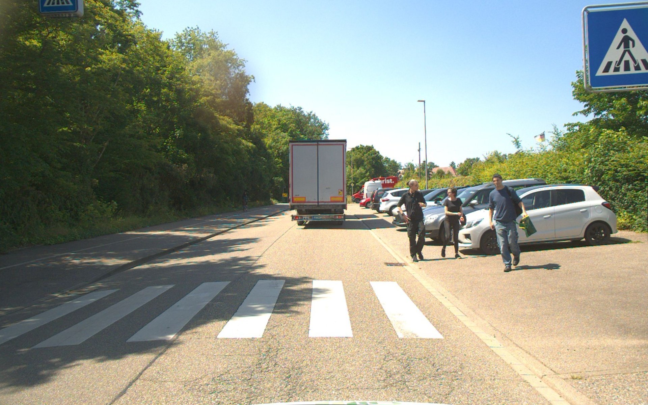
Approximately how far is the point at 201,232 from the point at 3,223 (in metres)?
8.25

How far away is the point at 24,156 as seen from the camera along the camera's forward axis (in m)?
17.8

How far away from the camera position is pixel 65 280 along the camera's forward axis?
11.2 meters

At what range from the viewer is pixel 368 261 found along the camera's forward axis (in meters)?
12.8

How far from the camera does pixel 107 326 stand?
6.74 m

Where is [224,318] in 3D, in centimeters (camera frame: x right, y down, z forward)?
(-131, 143, 685)

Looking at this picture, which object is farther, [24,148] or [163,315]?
[24,148]

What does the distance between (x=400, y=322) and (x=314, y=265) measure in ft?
18.0

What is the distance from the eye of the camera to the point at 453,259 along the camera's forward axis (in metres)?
12.5

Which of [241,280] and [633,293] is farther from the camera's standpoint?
[241,280]

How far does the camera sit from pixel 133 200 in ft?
101

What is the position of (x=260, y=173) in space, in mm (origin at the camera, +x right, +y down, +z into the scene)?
(-8710, -3046, 69031)

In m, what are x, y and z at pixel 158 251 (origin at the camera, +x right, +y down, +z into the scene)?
(-4.95, 1.45, 15.81)

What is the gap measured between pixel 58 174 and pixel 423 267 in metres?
16.7

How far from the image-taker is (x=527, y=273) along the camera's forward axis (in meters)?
9.82

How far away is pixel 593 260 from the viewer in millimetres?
10613

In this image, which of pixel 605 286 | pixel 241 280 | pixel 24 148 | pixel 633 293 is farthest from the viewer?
pixel 24 148

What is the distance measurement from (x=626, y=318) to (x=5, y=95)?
17.5 meters

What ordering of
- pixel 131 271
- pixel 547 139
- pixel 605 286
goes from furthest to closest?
pixel 547 139
pixel 131 271
pixel 605 286

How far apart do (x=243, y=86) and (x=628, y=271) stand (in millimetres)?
59567

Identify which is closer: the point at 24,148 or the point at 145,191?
the point at 24,148

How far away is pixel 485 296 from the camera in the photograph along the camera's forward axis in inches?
323

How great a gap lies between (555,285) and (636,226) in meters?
8.16
